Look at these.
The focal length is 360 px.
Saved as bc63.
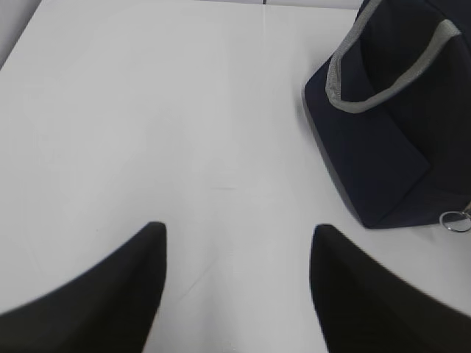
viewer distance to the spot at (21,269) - 29.7 cm
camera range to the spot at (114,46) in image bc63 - 47.9 cm
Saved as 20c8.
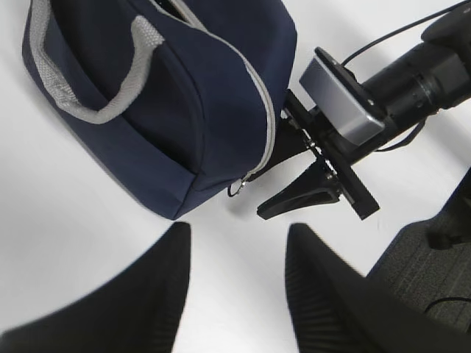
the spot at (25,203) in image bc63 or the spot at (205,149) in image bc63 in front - the spot at (25,203) in image bc63
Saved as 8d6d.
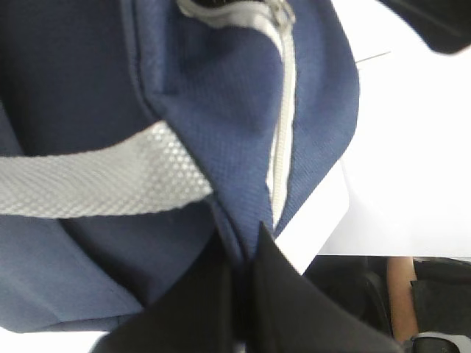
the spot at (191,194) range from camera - 8.9 cm
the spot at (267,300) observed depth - 7.4 cm
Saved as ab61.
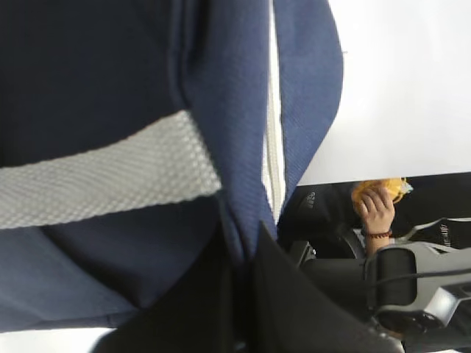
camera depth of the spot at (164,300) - 7.1 cm
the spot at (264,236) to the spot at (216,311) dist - 3.9 cm
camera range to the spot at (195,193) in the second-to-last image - 8.9 cm
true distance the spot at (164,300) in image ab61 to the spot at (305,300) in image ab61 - 2.8 cm
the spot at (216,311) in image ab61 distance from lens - 6.7 cm
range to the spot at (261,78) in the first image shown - 46.6 cm
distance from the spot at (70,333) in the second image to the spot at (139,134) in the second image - 20.8 cm
